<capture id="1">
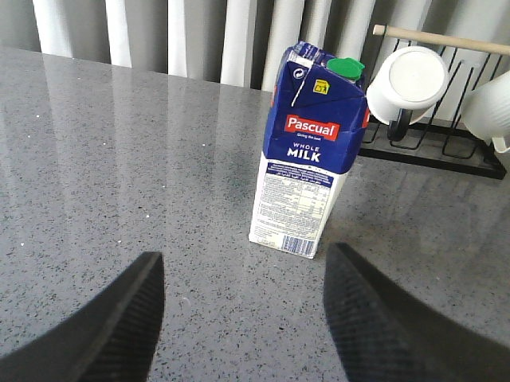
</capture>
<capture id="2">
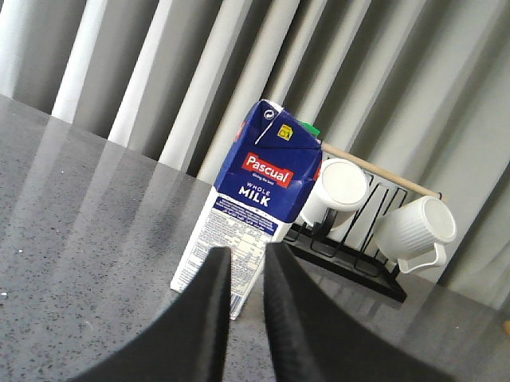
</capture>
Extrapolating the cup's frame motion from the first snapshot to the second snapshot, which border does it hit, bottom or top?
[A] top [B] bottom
[B]
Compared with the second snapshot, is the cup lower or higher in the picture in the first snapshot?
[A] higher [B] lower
[A]
